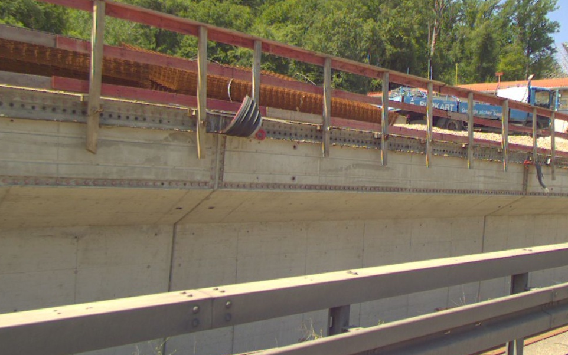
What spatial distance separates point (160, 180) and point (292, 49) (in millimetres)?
3209

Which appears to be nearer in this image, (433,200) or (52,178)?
(52,178)

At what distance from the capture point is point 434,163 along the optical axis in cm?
1298

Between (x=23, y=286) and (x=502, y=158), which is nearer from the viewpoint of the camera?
(x=23, y=286)

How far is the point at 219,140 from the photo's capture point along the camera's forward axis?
366 inches

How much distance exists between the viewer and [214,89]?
1021 centimetres

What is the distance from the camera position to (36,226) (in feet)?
28.5

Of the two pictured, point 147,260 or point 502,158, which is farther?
point 502,158

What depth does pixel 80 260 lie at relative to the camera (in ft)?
29.9

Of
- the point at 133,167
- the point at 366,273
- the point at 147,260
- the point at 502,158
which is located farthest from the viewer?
the point at 502,158

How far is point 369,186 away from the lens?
1161 cm

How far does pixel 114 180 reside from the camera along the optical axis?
821 centimetres

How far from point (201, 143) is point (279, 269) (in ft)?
12.3

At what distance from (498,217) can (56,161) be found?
13.1 m

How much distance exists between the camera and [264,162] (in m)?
9.90

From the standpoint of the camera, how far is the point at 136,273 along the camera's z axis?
382 inches

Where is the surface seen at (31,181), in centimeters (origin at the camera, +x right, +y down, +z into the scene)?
(-317, 4, 754)

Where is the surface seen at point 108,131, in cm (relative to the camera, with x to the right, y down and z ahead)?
(-239, -60, 811)

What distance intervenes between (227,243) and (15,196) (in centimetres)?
405

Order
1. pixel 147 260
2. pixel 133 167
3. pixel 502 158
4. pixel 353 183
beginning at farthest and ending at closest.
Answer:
pixel 502 158, pixel 353 183, pixel 147 260, pixel 133 167

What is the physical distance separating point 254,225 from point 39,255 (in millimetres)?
3870

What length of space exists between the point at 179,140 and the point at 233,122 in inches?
33.2

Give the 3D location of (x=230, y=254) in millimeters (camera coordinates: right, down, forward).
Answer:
(-969, 1364, 10856)
